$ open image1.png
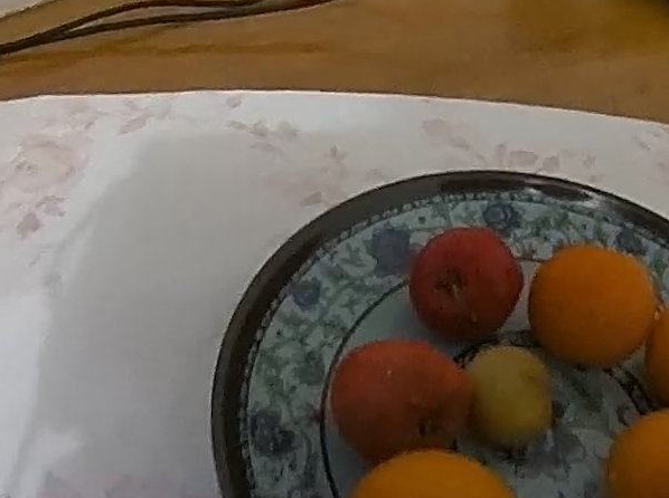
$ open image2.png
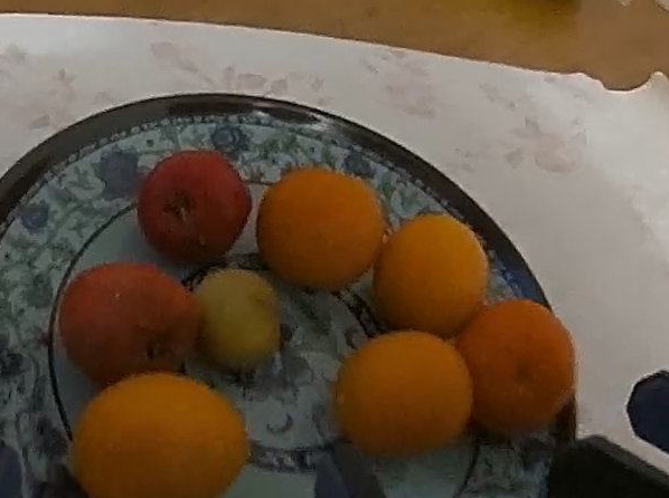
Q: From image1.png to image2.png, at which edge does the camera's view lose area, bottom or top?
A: top
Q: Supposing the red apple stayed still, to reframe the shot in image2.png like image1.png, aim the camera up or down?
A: up
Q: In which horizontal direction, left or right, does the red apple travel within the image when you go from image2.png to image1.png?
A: right
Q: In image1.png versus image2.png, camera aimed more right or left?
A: left
